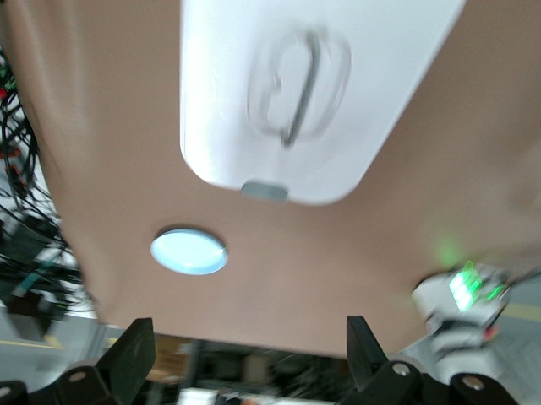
### Judging from the image, how far is the spot at pixel [89, 390] from the spot at pixel [244, 269]? Measure in cm. Round it.
That's roughly 81 cm.

### Checking: how far is the spot at pixel [463, 146] from the spot at pixel [296, 326]? Measure in cm. Round it.
Looks like 84 cm.

### what is distance between the spot at pixel [322, 55] and the spot at pixel [170, 133]
Measure in cm. Round it.
Estimated: 35 cm.

### The spot at pixel [463, 146] nearer to the lens than the spot at pixel [322, 55]?
no

### From the camera's viewpoint, is the spot at pixel [89, 390] closer in than the spot at pixel [170, 133]?
yes

### What's the camera depth reading for the spot at pixel [296, 326]? Measure in cm. Round it.
Around 116 cm.

### How far is the spot at pixel [244, 269] from me, looking through this camera? Measure in cm. Round it.
Around 89 cm.

